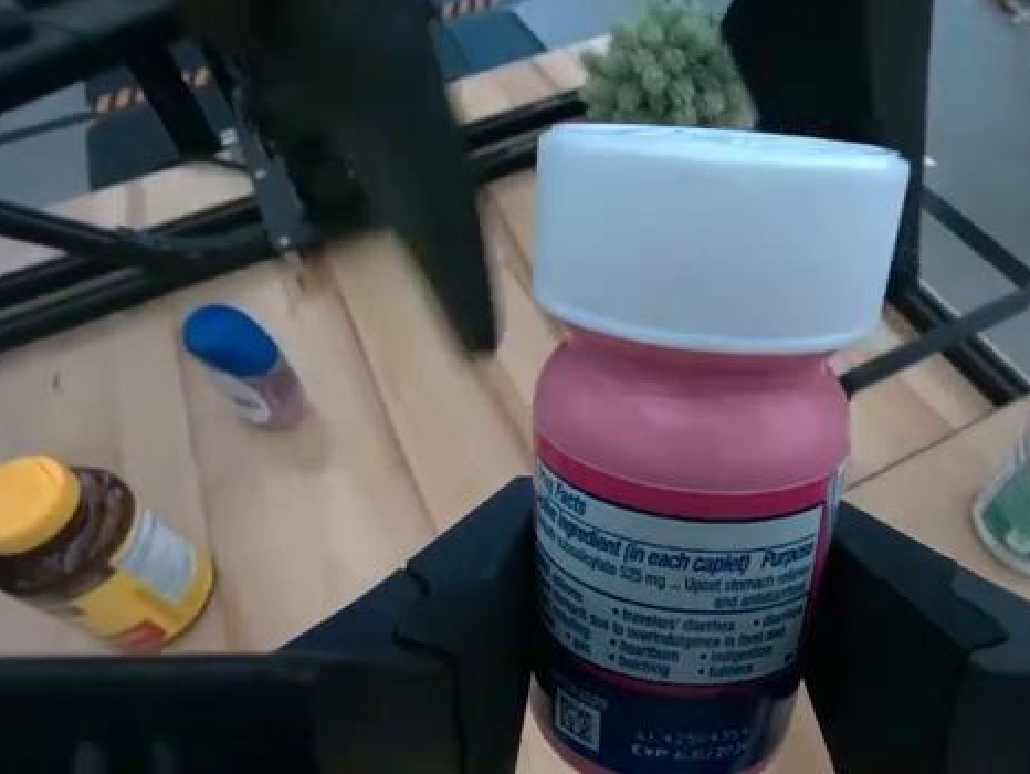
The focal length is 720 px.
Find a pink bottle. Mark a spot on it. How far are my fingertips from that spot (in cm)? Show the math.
Where the fingertips would meet: pixel (667, 502), depth ≈ 10.9 cm
Pink bottle: pixel (719, 231), depth ≈ 6.3 cm
Forward = object depth - fingertip depth = 6.3 - 10.9 = -4.6 cm
Right of the fingertips ≈ 0.0 cm
Down from the fingertips ≈ -3.2 cm
Distance = sqrt(forward^2 + right^2 + down^2) = sqrt((-4.6)^2 + 0.0^2 + (-3.2)^2) = 5.6 cm
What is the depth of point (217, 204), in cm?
64.7
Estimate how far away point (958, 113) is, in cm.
206.0
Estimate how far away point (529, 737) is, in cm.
39.5
